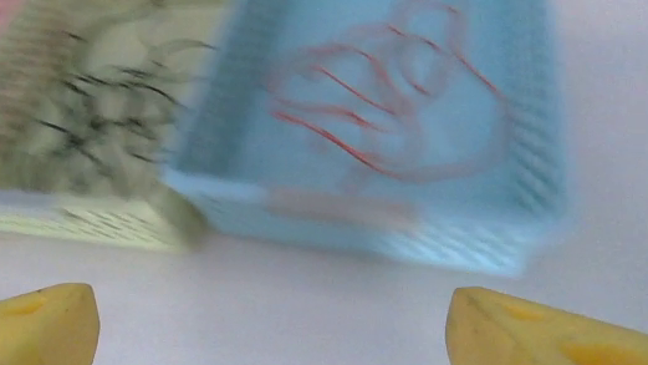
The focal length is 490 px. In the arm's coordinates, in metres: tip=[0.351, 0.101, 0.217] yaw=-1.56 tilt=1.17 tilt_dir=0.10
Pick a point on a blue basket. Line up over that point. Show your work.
Blue basket: at (367, 209)
Going straight down, the gripper lands: below the image
Gap right in the image: about 0.022 m
Gap up in the image: about 0.091 m
Image right, in the arm's axes = (cos(yaw), sin(yaw)) = (cos(-1.56), sin(-1.56)) = (0.011, -1.000)
Image up, in the arm's axes = (-sin(yaw), cos(yaw)) = (1.000, 0.011)
Move = gap right * image right + gap up * image up = 0.022 * (0.011, -1.000) + 0.091 * (1.000, 0.011) = (0.091, -0.021) m
Target = tip + move = (0.351, 0.101) + (0.091, -0.021) = (0.442, 0.080) m
Distance to move = sqrt(0.091^2 + (-0.021)^2) = 0.093 m
Lined up before the move (within 0.02 m)? 0.093 >= 0.02, so no
